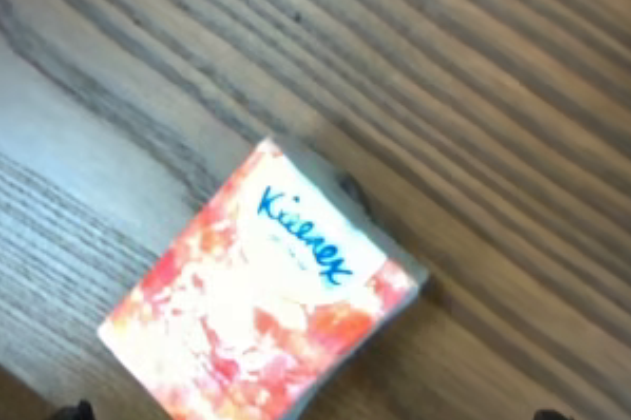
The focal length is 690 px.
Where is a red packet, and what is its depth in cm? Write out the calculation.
Position in the image: (281, 277)
Opposite edges: (184, 230), (329, 372)
Size in pixels = sqrt((329 - 184)^2 + (372 - 230)^2) = 203 px
Real size: about 5.1 cm
Depth = focal length * real size / size in pixels = 690 * 5.1 / 203 = 17.3 cm
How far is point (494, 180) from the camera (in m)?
0.182
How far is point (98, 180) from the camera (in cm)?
20.8
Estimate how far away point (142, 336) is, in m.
0.181
